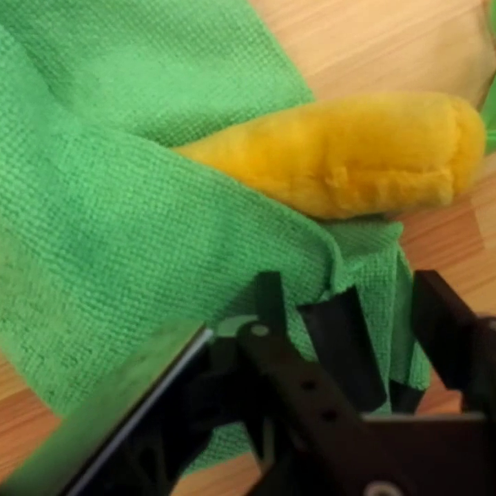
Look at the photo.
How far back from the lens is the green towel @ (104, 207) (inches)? 6.2 inches
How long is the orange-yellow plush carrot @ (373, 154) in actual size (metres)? 0.080 metres
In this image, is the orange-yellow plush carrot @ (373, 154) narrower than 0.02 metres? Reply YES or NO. NO
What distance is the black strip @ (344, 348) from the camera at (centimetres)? 17.8 centimetres
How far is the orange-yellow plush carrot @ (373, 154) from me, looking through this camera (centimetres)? 14.9 centimetres
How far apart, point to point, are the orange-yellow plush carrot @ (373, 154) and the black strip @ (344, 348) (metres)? 0.070 metres
